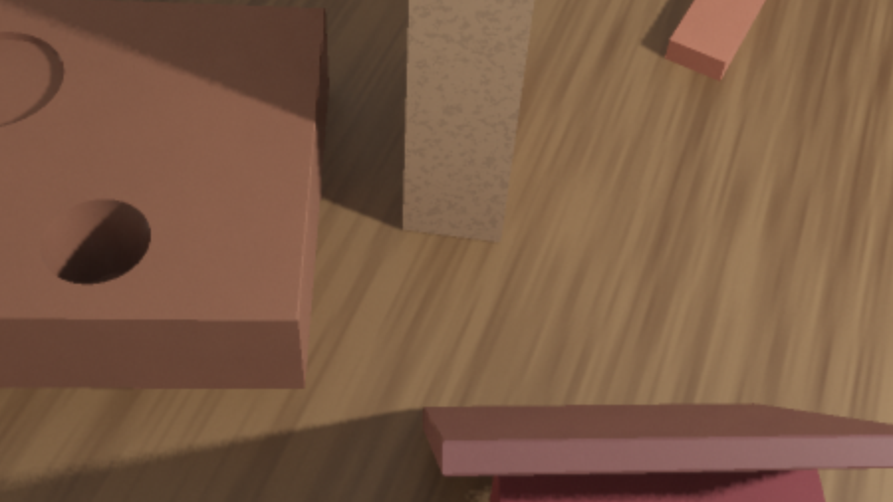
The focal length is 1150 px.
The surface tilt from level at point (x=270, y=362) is 90°.
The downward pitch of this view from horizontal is 54°.
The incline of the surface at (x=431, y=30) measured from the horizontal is 90°.
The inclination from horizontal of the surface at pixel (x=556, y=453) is 30°.
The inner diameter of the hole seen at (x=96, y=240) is 3.0 cm.
